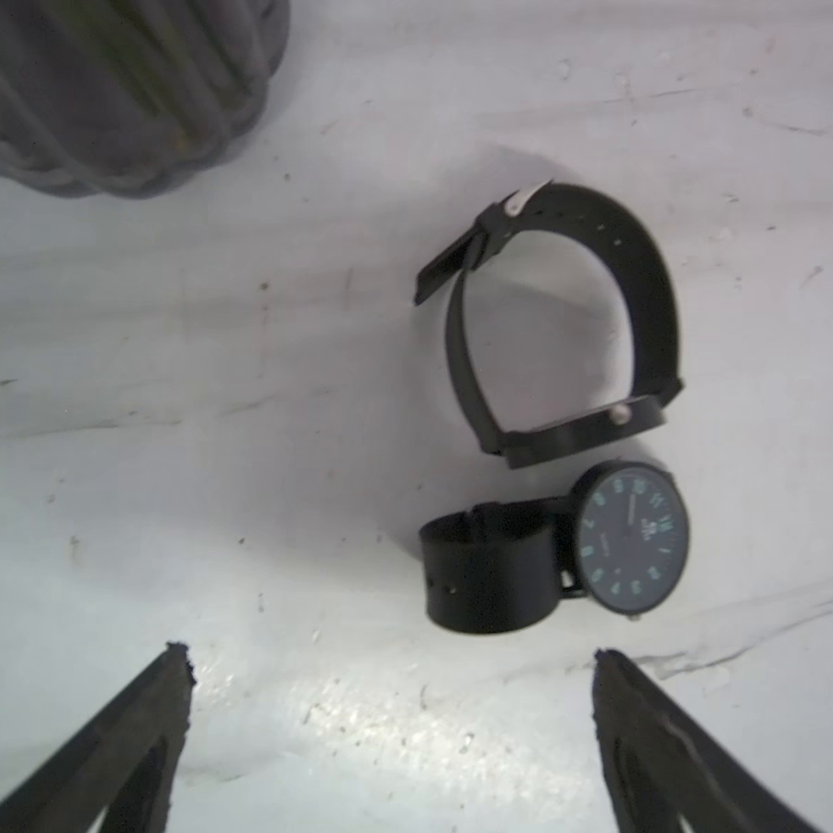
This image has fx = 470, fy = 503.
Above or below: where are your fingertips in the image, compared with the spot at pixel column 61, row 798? Above
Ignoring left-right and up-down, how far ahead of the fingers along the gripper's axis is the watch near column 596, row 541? 3.9 centimeters
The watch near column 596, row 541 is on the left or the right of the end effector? Right
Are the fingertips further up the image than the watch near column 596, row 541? No
